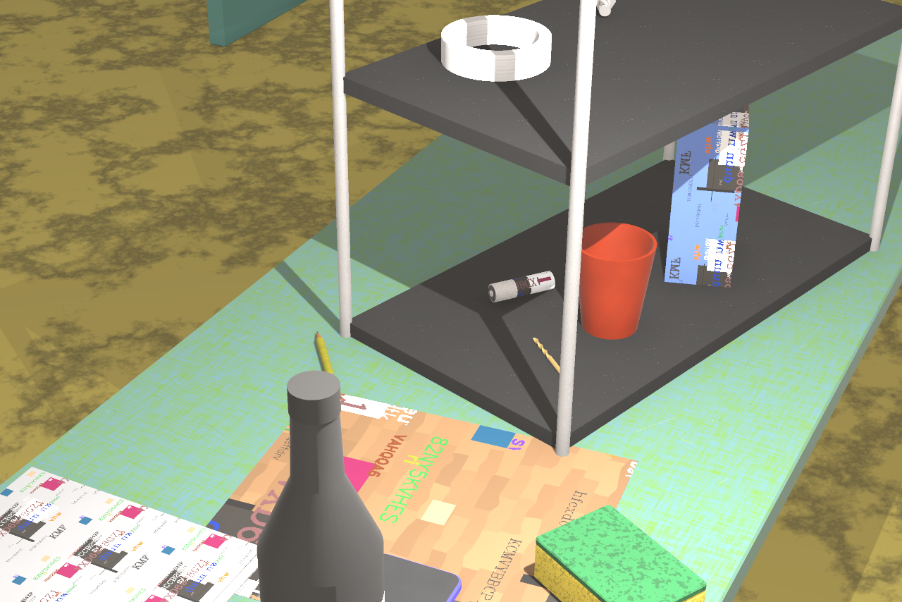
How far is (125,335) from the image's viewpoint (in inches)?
118.10

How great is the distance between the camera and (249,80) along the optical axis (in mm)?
4100

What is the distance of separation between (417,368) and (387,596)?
0.315 meters

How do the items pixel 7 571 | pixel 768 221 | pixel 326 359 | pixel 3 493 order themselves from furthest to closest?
pixel 768 221 > pixel 326 359 > pixel 3 493 > pixel 7 571

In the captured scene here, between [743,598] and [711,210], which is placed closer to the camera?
[711,210]

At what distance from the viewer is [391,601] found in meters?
1.145

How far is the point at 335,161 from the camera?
4.539 feet

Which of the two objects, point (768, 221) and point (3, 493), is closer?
point (3, 493)

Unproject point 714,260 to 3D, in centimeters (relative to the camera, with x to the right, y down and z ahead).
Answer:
(25.9, -4.0, 152.1)

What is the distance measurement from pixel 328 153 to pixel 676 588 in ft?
8.858

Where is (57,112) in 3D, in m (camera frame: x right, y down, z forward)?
(-0.996, -0.477, 3.907)

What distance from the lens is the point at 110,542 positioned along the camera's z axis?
1.191 meters

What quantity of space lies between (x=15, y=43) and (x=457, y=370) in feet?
10.660

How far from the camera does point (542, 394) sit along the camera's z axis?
4.494ft

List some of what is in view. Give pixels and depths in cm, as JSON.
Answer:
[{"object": "bolt", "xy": [604, 6], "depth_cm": 146.1}, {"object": "battery", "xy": [521, 286], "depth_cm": 150.5}]

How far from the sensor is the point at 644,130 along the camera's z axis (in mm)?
1251

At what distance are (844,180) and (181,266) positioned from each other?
69.99 inches

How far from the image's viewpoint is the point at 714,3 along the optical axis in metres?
1.510
